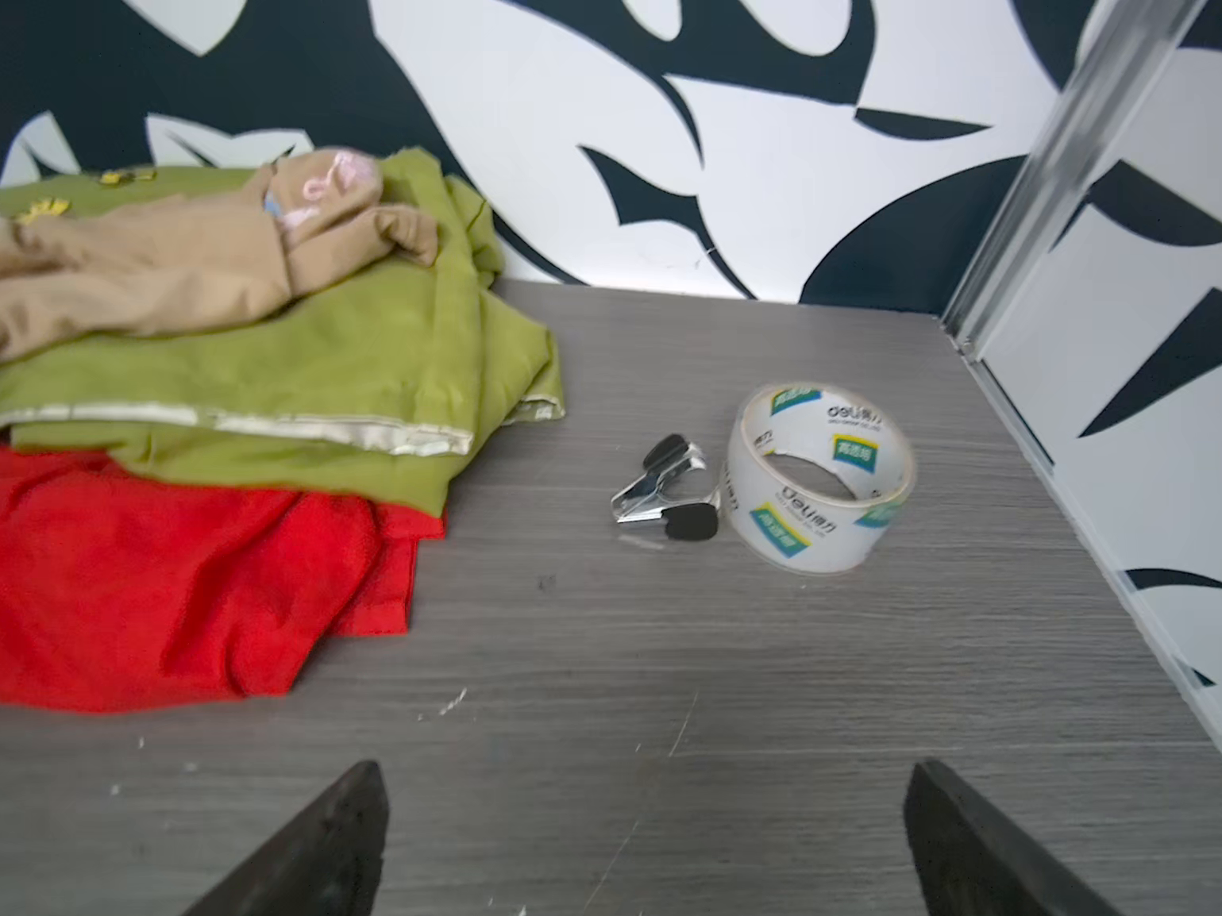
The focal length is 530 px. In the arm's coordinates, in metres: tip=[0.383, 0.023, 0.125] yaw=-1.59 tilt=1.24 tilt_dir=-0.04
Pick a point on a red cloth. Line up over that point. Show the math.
Red cloth: at (117, 590)
Going straight down, the gripper lands at: (624, 903)
Error right in the picture: about -0.186 m
Error up in the picture: about 0.078 m
Picture right, in the arm's axes = (cos(yaw), sin(yaw)) = (cos(-1.59), sin(-1.59)) = (-0.019, -1.000)
Picture up, in the arm's axes = (-sin(yaw), cos(yaw)) = (1.000, -0.019)
Move = error right * picture right + error up * picture up = -0.186 * (-0.019, -1.000) + 0.078 * (1.000, -0.019) = (0.082, 0.185) m
Goal = tip + move = (0.383, 0.023) + (0.082, 0.185) = (0.465, 0.208) m
Distance to move = sqrt(0.082^2 + 0.185^2) = 0.202 m
Lined up before the move (within 0.02 m)? 0.202 >= 0.02, so no
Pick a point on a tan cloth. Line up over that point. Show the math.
Tan cloth: at (175, 266)
Going straight down, the gripper lands at: (624, 903)
Error right in the picture: about -0.217 m
Error up in the picture: about 0.211 m
Picture right, in the arm's axes = (cos(yaw), sin(yaw)) = (cos(-1.59), sin(-1.59)) = (-0.019, -1.000)
Picture up, in the arm's axes = (-sin(yaw), cos(yaw)) = (1.000, -0.019)
Move = error right * picture right + error up * picture up = -0.217 * (-0.019, -1.000) + 0.211 * (1.000, -0.019) = (0.215, 0.213) m
Goal = tip + move = (0.383, 0.023) + (0.215, 0.213) = (0.598, 0.236) m
Distance to move = sqrt(0.215^2 + 0.213^2) = 0.303 m
Lined up before the move (within 0.02 m)? 0.303 >= 0.02, so no
